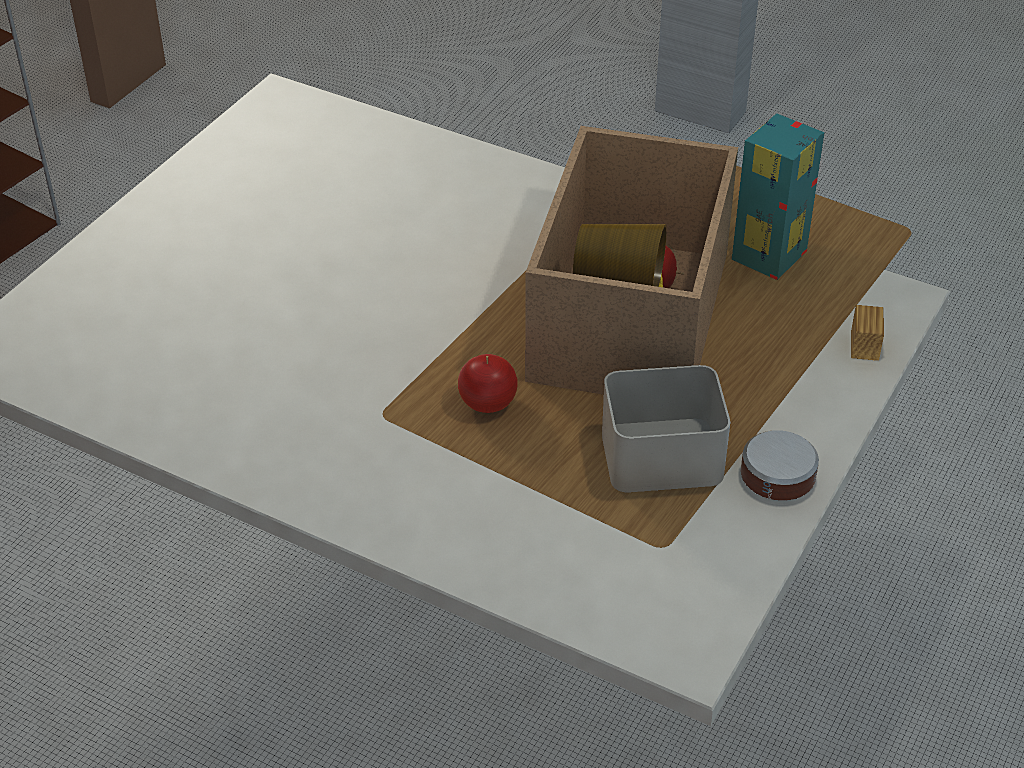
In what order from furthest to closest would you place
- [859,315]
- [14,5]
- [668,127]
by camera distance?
1. [14,5]
2. [668,127]
3. [859,315]

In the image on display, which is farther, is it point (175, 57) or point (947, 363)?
point (175, 57)

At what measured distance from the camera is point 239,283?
2172 mm

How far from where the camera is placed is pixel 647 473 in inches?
74.13

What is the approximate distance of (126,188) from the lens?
3633 mm

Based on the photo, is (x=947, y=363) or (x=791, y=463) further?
(x=947, y=363)

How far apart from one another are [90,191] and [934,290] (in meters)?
2.080

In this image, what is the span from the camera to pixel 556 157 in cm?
371.2

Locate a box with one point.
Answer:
[776, 195]

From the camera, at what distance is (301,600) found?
2.798m

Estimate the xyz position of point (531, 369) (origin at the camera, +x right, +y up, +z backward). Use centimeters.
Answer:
(2.3, 1.7, -201.9)

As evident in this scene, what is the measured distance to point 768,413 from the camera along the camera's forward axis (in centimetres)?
199.4

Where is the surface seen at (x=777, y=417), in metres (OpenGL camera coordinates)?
(0.313, -0.039, -1.989)

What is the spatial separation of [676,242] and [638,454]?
44.1cm

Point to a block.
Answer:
(867, 332)

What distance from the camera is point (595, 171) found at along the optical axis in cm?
216.1

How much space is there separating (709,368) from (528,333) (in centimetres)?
21.7

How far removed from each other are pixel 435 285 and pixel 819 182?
168.8cm

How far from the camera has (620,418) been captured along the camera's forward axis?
1.971 metres
